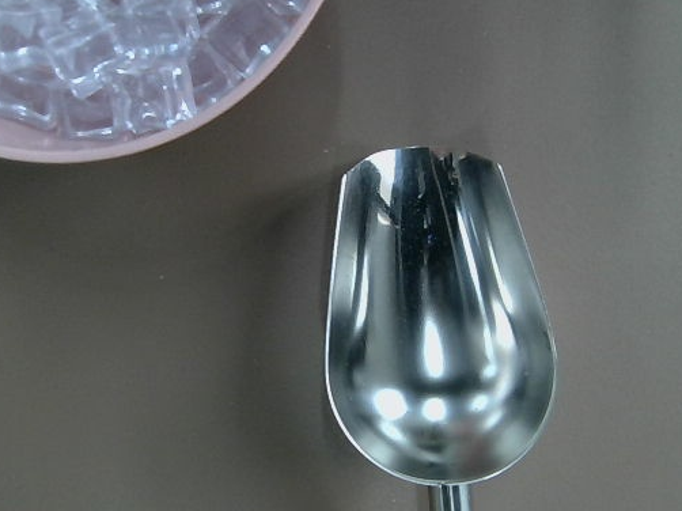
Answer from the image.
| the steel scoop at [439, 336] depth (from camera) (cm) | 28.4 |
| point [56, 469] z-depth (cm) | 30.8 |
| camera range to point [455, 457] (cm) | 27.2 |
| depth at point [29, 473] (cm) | 30.7 |
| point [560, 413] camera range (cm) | 31.1 |
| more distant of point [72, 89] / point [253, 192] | point [253, 192] |
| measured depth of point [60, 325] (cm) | 30.2 |
